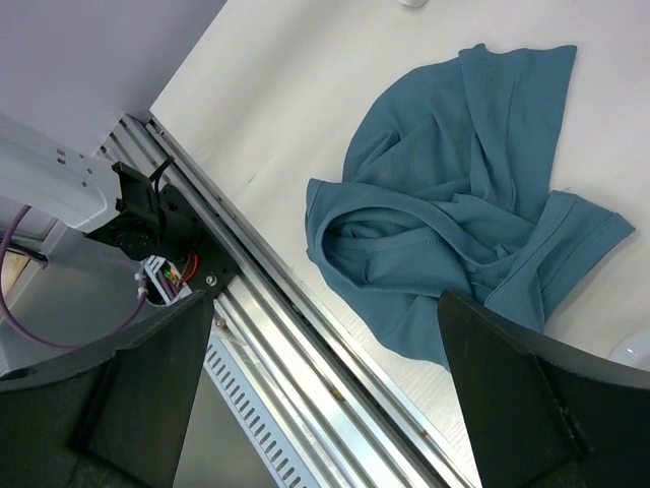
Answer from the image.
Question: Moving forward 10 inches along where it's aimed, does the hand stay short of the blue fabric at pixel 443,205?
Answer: no

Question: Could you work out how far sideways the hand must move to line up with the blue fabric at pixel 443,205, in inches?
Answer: About 4.2 inches right, I think.

